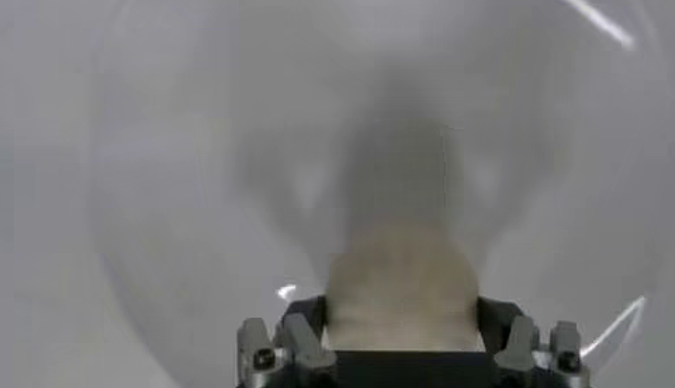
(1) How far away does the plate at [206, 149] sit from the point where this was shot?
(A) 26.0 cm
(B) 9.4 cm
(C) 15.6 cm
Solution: (A)
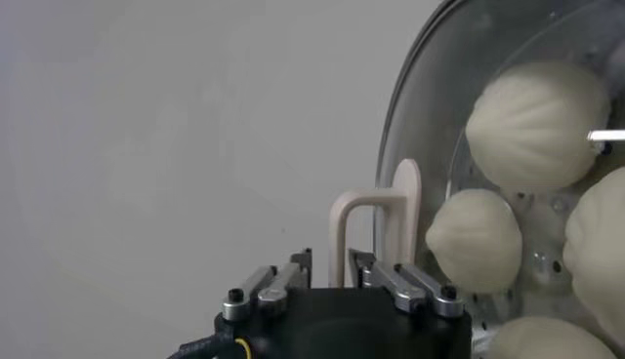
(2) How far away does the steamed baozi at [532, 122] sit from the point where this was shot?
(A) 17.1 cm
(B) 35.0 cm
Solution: (A)
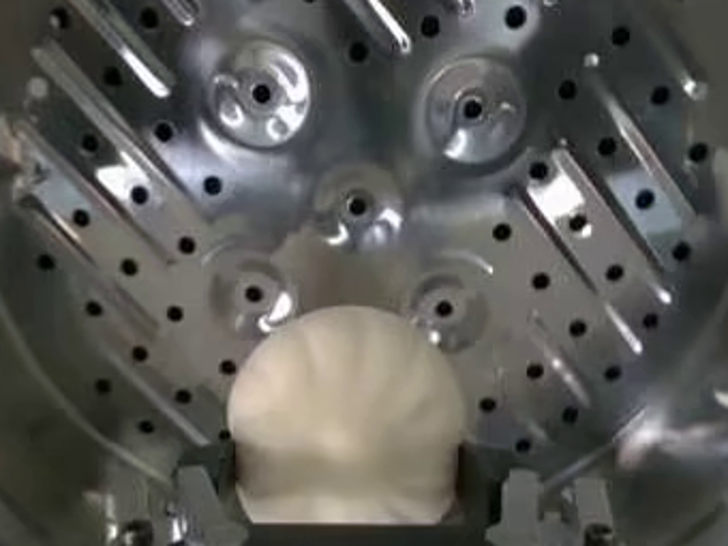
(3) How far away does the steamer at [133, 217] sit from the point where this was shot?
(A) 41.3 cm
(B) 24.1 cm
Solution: (B)
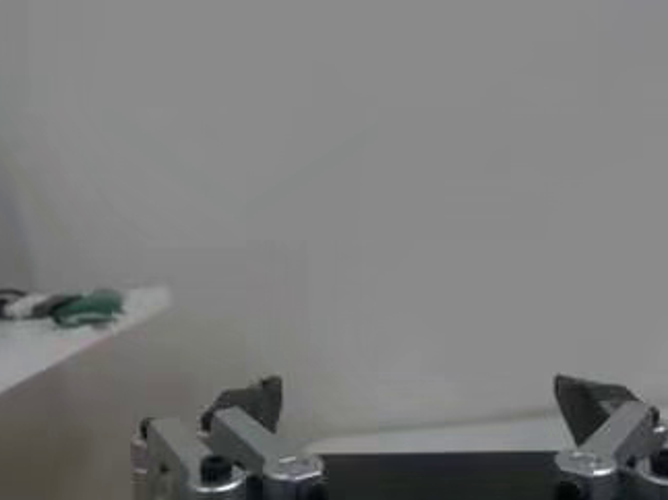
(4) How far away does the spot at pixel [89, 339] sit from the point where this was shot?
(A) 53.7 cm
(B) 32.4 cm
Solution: (A)
